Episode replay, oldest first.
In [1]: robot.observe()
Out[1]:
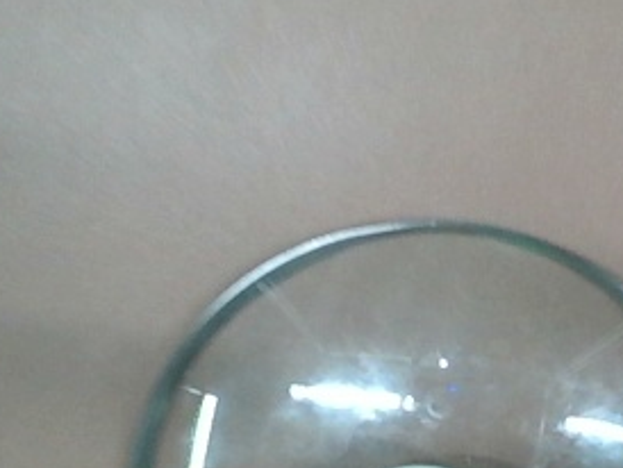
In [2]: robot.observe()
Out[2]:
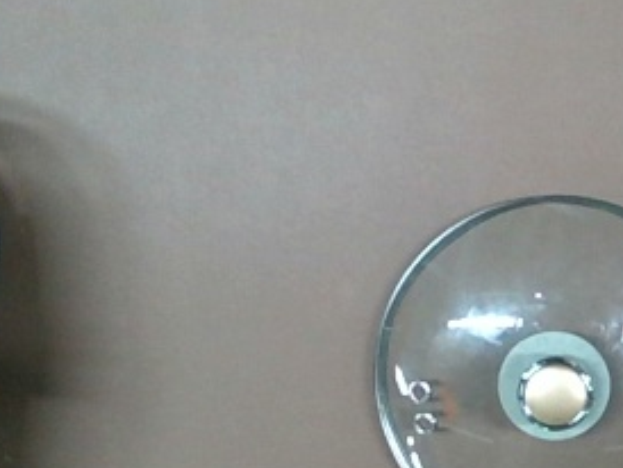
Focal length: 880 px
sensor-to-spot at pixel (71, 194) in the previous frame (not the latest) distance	37 cm.
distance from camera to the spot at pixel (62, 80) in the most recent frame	64 cm.
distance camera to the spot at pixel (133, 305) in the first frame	36 cm.
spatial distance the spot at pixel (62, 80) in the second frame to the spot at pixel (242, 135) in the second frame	13 cm.
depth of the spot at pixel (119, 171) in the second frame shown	63 cm.
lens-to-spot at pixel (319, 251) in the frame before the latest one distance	35 cm.
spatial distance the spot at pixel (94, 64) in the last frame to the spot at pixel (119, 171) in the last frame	7 cm.
